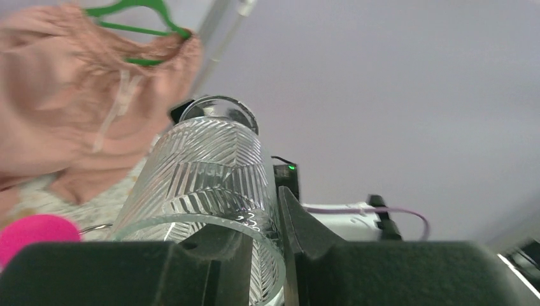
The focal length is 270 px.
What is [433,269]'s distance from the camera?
3.2 cm

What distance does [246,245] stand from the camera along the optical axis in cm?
8.8

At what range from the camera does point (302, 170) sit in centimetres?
87.5

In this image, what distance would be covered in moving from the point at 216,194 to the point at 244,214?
0.043ft

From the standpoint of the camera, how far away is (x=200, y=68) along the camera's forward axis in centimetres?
69.9

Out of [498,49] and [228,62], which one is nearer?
[498,49]

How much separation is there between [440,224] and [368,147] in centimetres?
29.1

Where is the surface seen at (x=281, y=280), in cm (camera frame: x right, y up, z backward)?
(0.4, -5.0, -11.0)

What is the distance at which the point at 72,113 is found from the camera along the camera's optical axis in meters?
0.473

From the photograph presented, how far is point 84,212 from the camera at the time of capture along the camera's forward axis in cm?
60.1

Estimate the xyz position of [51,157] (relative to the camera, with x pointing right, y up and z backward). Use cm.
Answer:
(-40.0, -0.3, -49.3)

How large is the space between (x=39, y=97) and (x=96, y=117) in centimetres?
14.6

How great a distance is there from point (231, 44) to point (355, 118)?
45.0cm

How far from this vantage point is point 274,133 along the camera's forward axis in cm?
88.2

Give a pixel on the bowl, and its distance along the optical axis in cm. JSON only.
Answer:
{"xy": [204, 172], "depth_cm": 10.1}

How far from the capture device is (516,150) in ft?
2.164

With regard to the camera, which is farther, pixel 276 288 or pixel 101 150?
pixel 101 150

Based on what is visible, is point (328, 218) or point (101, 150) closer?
point (328, 218)
